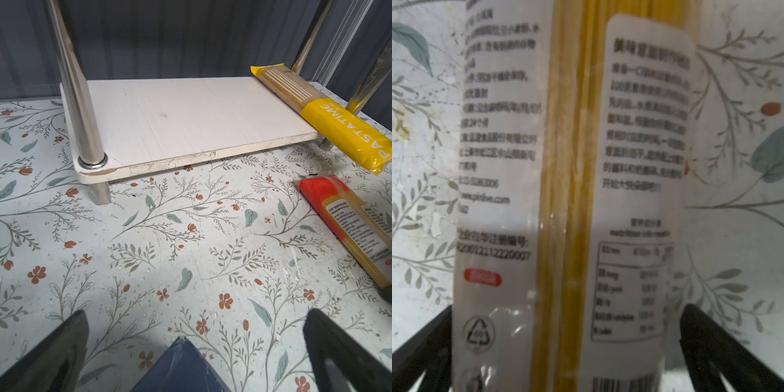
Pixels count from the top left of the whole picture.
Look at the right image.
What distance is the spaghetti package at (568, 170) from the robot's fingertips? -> About 6.2 cm straight-line.
